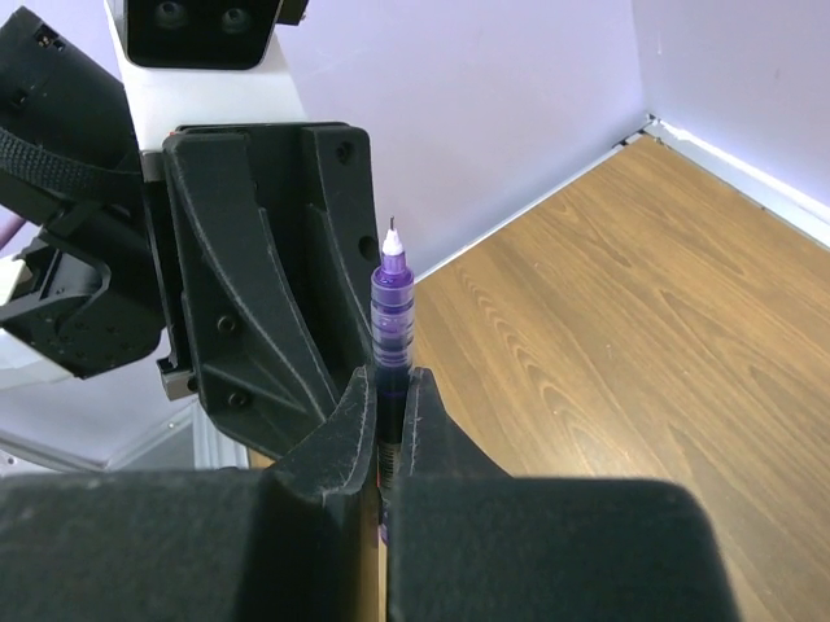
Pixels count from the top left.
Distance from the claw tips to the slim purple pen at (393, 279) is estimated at five centimetres.
